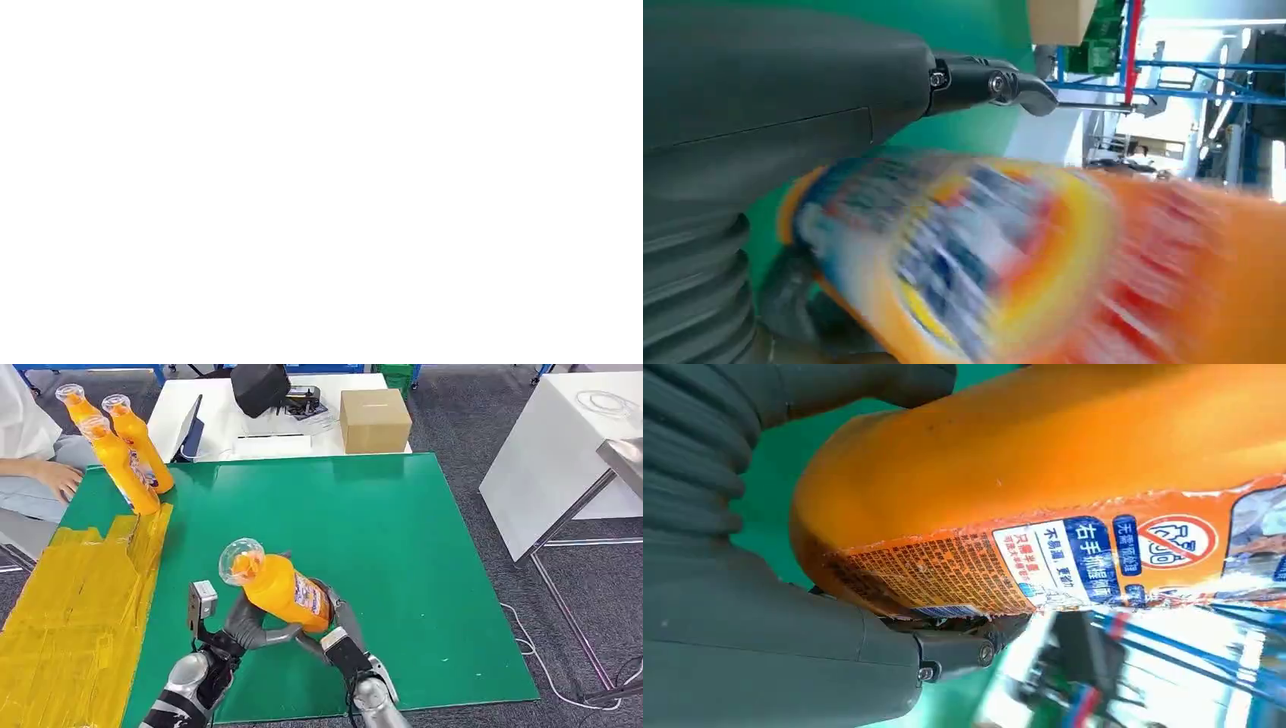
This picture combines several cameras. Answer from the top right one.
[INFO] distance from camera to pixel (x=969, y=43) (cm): 52.8
